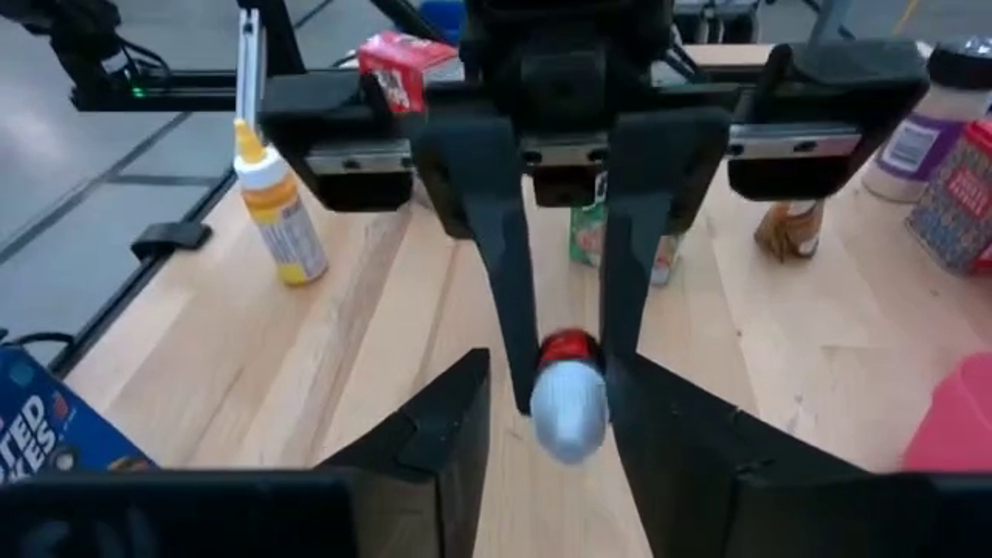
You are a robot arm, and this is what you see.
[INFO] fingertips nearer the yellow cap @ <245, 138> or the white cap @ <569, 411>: The white cap.
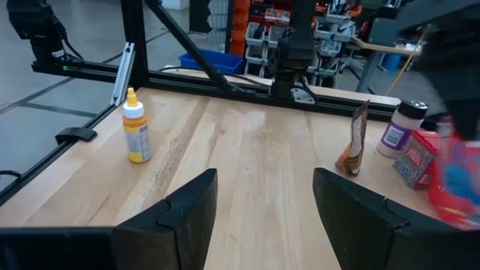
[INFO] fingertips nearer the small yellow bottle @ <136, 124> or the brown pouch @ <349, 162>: The small yellow bottle.
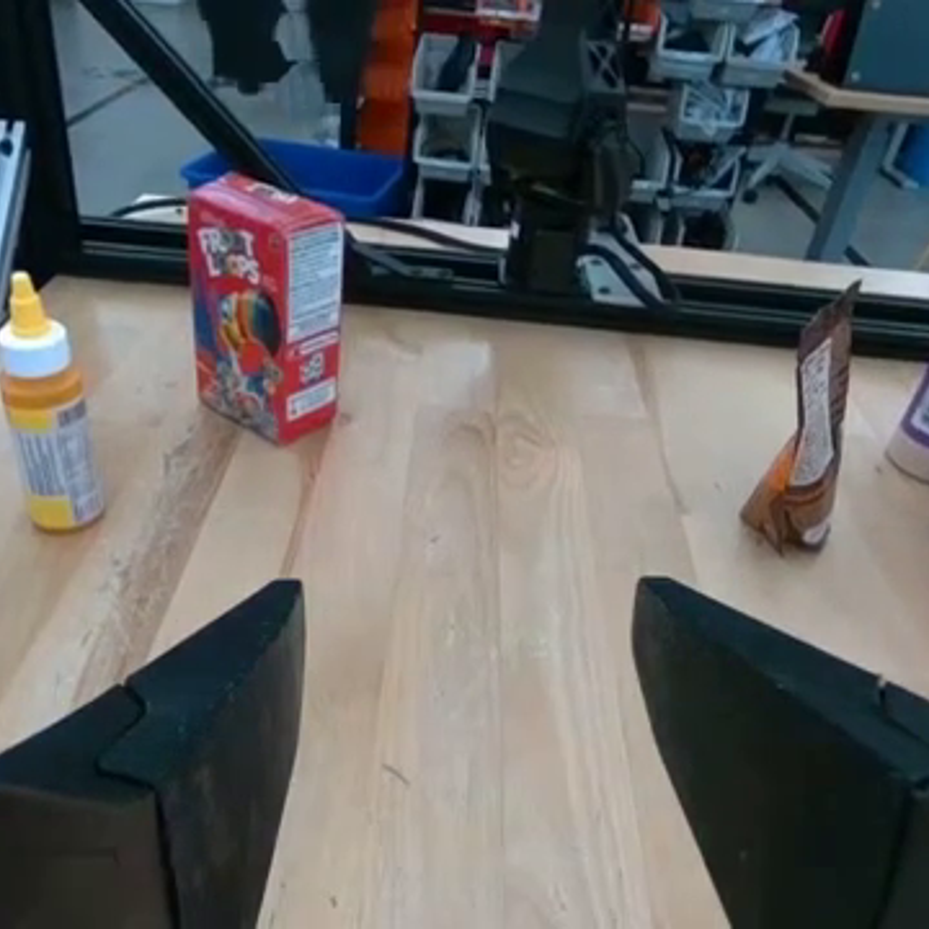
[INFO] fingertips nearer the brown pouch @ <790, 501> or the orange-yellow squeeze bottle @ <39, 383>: The orange-yellow squeeze bottle.
